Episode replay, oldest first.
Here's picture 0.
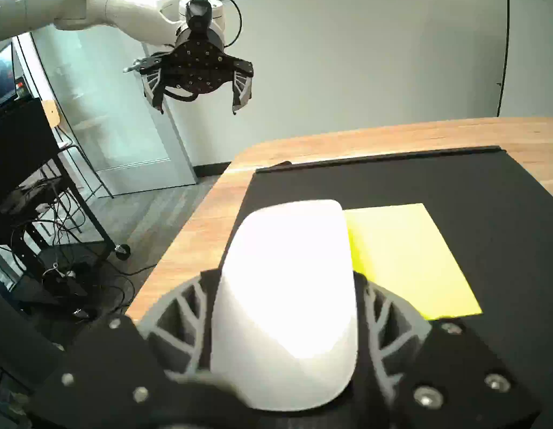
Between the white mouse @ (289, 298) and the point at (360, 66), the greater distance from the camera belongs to the point at (360, 66).
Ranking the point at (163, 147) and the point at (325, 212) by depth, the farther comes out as the point at (163, 147).
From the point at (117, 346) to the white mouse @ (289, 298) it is 5.6 cm.
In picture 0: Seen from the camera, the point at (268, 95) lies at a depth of 178.8 cm.
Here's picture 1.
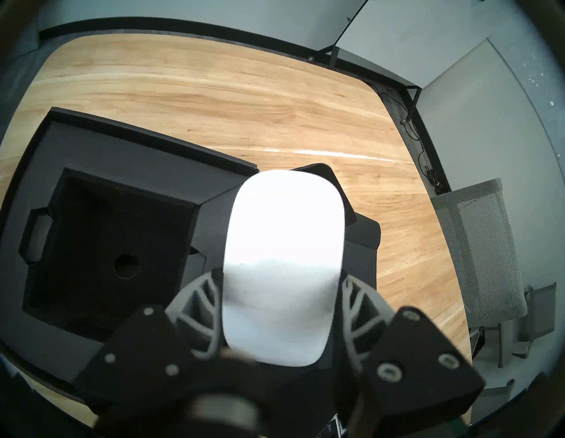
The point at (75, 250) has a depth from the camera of 17.8 cm.
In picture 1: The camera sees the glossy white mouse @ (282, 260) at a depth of 9.9 cm.
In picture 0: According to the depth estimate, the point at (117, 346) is 6.5 cm from the camera.
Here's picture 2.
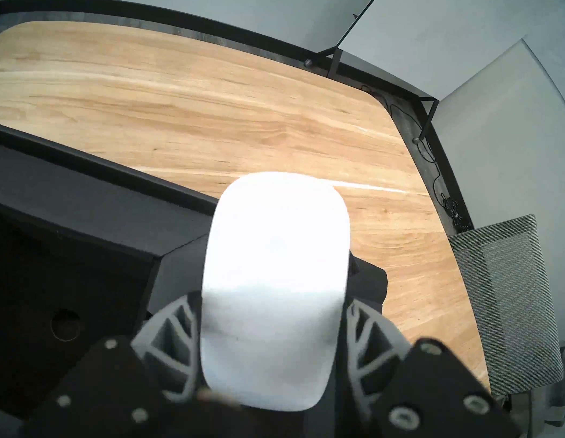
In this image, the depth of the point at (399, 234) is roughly 53.8 cm.
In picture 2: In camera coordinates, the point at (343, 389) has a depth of 7.1 cm.
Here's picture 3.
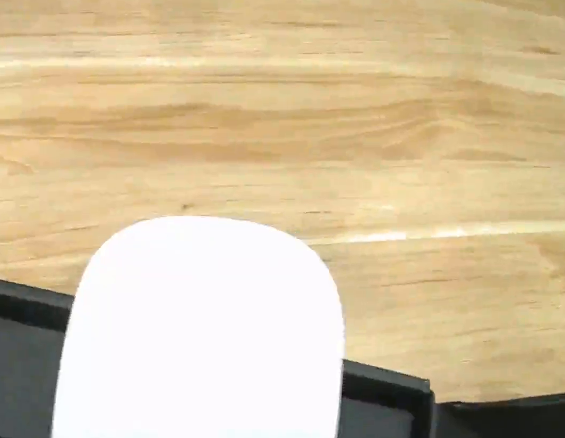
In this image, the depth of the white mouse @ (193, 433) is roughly 9.3 cm.
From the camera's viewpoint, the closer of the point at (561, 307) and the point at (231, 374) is the point at (231, 374).
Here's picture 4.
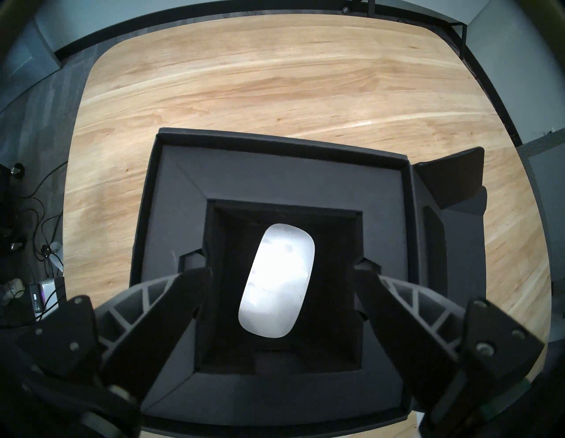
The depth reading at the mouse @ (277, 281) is 20.0 cm.
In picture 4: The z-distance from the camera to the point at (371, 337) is 15.3 cm.
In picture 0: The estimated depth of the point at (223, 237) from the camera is 40.6 cm.
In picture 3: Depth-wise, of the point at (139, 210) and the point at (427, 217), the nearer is the point at (139, 210).
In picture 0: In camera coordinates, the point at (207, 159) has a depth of 219.7 cm.
